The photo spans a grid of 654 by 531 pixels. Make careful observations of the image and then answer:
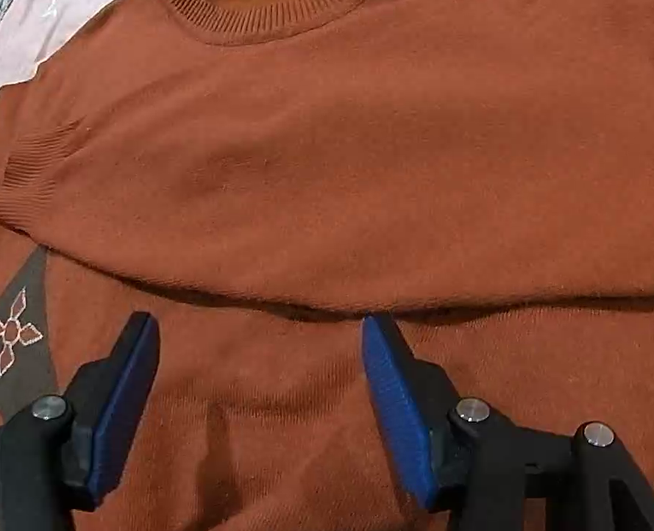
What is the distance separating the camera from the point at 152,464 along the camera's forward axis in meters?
0.149

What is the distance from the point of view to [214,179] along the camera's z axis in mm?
186

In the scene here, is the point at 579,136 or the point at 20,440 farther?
the point at 579,136

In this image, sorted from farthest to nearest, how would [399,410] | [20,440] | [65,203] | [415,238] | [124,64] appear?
[124,64], [65,203], [415,238], [399,410], [20,440]

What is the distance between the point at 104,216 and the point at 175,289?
0.193 ft

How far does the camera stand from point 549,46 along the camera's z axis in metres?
0.159

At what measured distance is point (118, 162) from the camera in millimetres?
207

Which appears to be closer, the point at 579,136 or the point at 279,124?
the point at 579,136

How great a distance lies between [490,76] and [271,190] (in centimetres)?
10.2

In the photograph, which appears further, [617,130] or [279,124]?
[279,124]

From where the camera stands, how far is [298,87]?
0.198 meters

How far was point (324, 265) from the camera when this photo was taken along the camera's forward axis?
0.163 meters

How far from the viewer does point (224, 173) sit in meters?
0.186

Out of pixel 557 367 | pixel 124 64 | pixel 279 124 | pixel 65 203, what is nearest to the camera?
pixel 557 367

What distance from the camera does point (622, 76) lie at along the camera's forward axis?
141 mm

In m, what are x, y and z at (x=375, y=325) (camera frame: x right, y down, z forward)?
(0.013, 0.016, 0.117)

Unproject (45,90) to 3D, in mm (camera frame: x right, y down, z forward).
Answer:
(-229, -140, 299)

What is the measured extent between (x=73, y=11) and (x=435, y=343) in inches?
17.22

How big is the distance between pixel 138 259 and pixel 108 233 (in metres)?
0.027

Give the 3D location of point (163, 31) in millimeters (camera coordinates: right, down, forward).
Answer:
(-109, -159, 265)

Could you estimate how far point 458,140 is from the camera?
162 mm

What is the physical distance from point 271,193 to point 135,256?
7.0cm

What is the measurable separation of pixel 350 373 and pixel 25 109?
345mm
